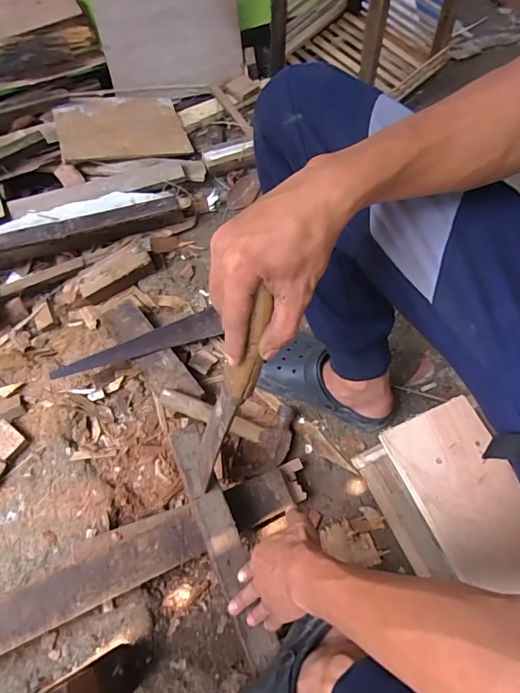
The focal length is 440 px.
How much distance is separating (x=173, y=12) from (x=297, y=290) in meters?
1.002

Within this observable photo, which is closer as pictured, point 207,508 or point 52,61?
point 207,508

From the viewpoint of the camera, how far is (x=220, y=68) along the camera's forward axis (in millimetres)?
1079

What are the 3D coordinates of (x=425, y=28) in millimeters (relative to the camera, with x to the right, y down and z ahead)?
(426, -823, 1114)

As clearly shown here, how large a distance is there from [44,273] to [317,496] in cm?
63.4

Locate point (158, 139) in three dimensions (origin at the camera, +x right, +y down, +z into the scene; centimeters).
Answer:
(-22.3, -46.0, 96.9)

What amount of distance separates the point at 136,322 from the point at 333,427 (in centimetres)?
38.4

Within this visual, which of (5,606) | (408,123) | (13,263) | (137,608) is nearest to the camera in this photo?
(408,123)

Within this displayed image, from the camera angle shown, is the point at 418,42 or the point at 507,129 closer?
the point at 507,129

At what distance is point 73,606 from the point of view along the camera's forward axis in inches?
22.45

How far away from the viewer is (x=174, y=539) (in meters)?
0.611

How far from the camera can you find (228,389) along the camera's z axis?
15.04 inches

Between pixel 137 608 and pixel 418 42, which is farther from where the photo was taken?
pixel 418 42

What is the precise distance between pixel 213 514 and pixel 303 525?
0.147 m

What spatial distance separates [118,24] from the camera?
930 mm

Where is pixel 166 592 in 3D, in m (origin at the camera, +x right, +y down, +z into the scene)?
(-0.135, 0.357, 0.658)

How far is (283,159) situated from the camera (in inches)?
16.58

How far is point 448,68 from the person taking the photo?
47.48 inches

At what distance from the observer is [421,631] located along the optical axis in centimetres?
26.8

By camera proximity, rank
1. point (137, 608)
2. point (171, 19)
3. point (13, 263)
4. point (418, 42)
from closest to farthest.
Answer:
point (137, 608), point (13, 263), point (171, 19), point (418, 42)

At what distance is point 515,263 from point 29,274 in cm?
81.3

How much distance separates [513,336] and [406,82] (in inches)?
34.72

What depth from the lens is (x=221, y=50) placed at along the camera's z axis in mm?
1066
